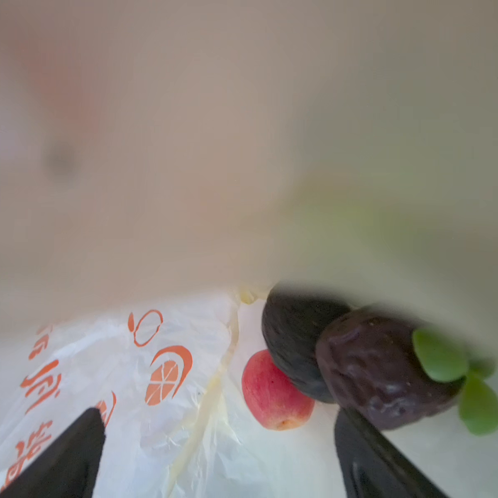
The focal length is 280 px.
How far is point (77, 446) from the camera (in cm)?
7.6
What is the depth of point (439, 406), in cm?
11.1
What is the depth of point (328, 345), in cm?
13.3
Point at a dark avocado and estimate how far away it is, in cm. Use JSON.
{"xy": [377, 381], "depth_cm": 11.7}
